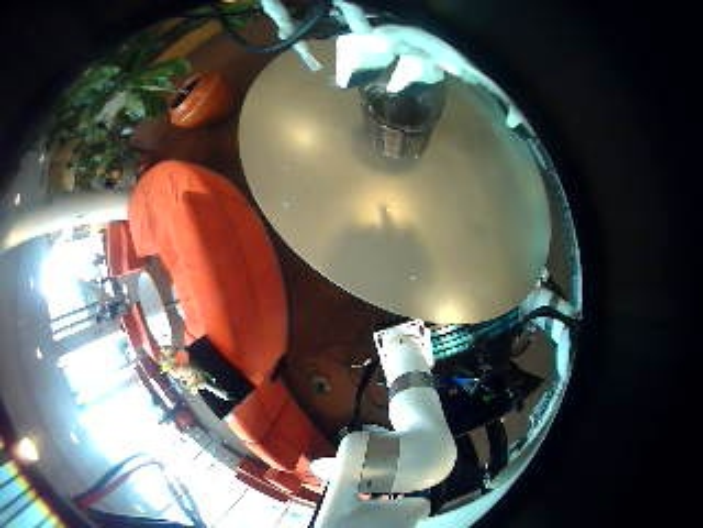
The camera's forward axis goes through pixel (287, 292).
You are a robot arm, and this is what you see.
How far apart, point to point, are the spot at pixel (370, 328) and the spot at pixel (330, 379)?
(A) 109.6cm (B) 55.1cm (C) 434.4cm (D) 218.2cm

(B)

Give an estimate of the distance between the spot at pixel (209, 291) and the spot at pixel (383, 326).
(A) 131.9cm (B) 66.7cm

(B)

Measure the straight-line distance from the spot at pixel (201, 304) to the spot at pixel (326, 399).
(A) 90.5cm (B) 128.2cm

(B)

Quick one: depth of the spot at pixel (326, 399)?
(A) 90.1cm (B) 178.7cm (C) 126.9cm (D) 251.7cm

(C)

